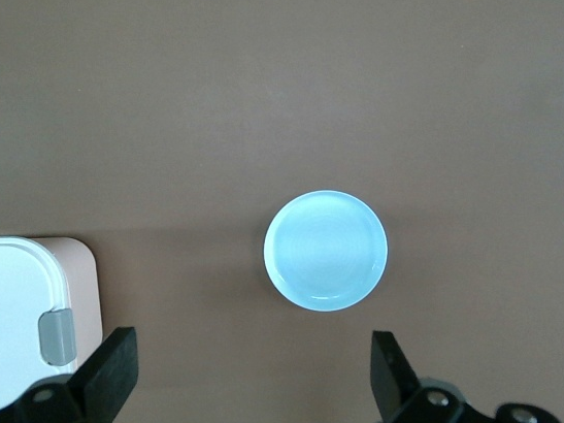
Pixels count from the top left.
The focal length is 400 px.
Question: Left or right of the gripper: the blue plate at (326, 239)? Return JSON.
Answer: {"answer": "right"}

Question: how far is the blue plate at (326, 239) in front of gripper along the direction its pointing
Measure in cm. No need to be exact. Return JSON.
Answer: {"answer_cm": 44}

